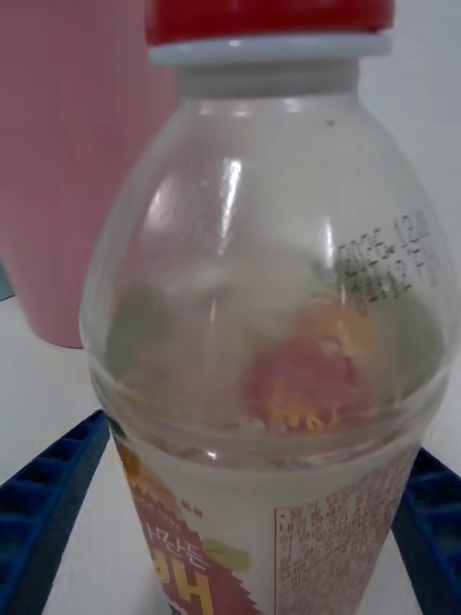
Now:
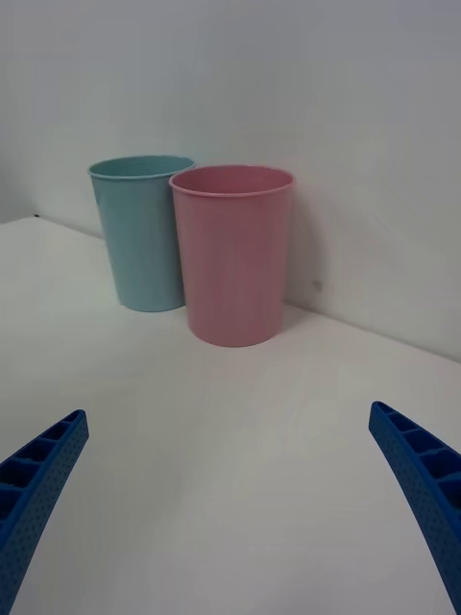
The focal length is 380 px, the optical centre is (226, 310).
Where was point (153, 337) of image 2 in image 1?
out of view
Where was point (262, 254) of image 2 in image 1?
[120, 155]
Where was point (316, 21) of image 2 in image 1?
out of view
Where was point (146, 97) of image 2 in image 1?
out of view
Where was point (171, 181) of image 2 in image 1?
out of view
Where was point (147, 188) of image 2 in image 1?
out of view
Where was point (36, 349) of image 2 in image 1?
out of view
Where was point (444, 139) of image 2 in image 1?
out of view
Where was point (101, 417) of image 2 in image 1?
out of view
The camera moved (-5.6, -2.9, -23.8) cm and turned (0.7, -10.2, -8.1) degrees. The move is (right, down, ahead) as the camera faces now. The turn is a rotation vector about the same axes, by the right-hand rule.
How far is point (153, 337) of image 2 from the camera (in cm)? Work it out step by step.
Same point in image 1: out of view, so can't triangulate
Depth by eye ≈ 57.3 cm
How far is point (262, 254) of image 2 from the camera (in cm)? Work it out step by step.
Same point in image 1: (120, 155)
Lens distortion: small
Corrected for the turn = (120, 155) rotated by (-0.7, 10.2, 8.1) degrees = (212, 156)
Parallax in y = 156 - 254 = -98 px
Pixels from centre = 156 - 310 = -154 px
Depth = (focal length × move down - pixels from centre × move ahead) / parallax = (380 × (-2.9) - (-154) × (-23.8)) / (-98) = (-1102 - 3665.2) / (-98) = -4767.2 / (-98) = 48.6 cm
